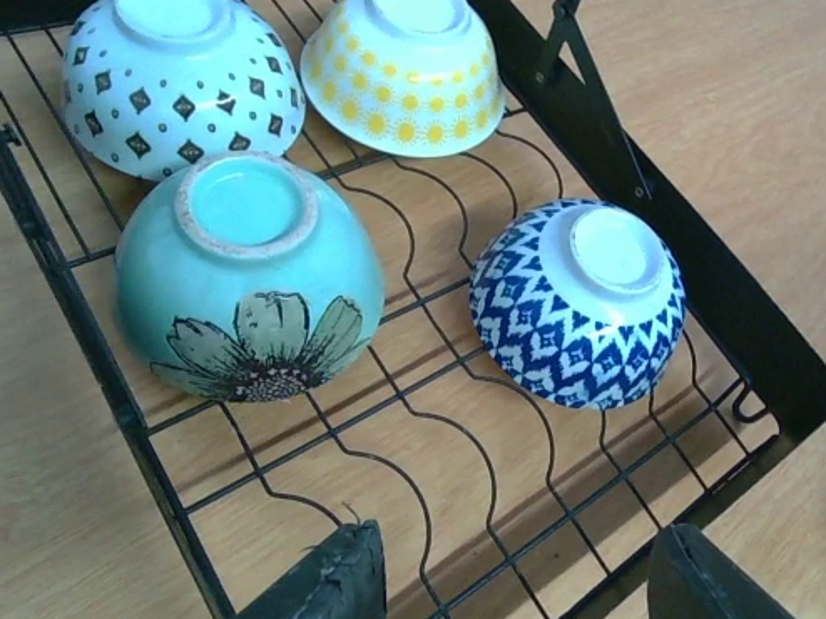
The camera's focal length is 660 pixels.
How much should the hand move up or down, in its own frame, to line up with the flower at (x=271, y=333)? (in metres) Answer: Down: 0.044 m.
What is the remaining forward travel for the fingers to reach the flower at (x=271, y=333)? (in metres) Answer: Roughly 0.162 m.
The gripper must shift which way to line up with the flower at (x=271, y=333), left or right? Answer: Left.
